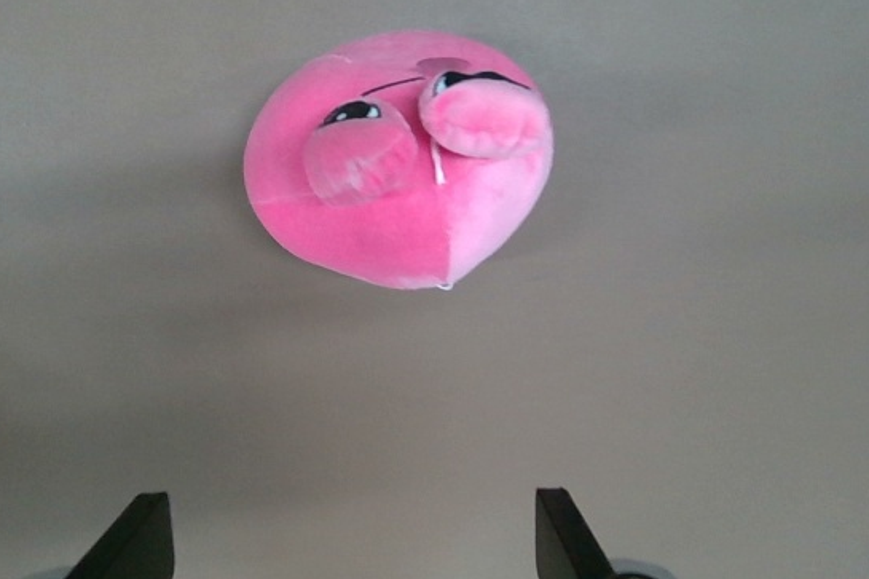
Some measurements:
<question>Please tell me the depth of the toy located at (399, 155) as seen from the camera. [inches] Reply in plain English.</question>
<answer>From the lens, the toy located at (399, 155) is about 10.2in away.</answer>
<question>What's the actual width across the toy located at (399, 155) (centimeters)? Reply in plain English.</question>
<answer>The width across the toy located at (399, 155) works out to 16.3cm.</answer>
